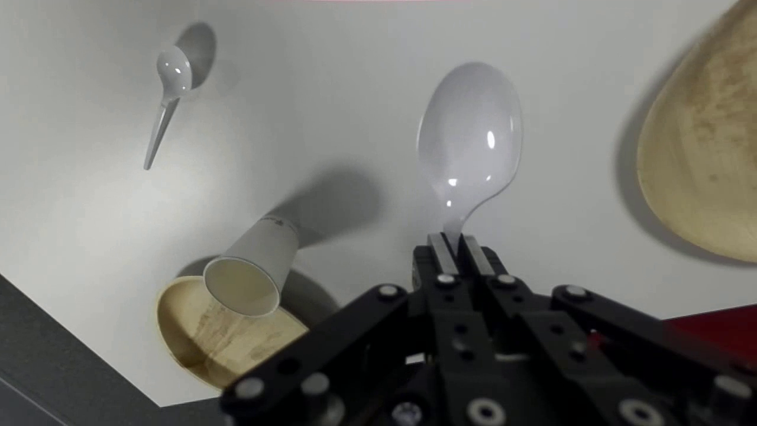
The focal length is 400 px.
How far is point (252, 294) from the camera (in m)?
0.42
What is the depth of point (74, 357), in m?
2.28
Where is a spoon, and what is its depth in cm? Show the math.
Location: (471, 131)
Opposite edges: (419, 156), (519, 160)
Span in the image = sqrt((519 - 419)**2 + (160 - 156)**2) = 100 px
Physical span ~ 4.0 cm
Depth = focal length * physical span / span in the image = 400 * 4.0 / 100 = 16.0 cm
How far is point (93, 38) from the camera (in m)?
0.37
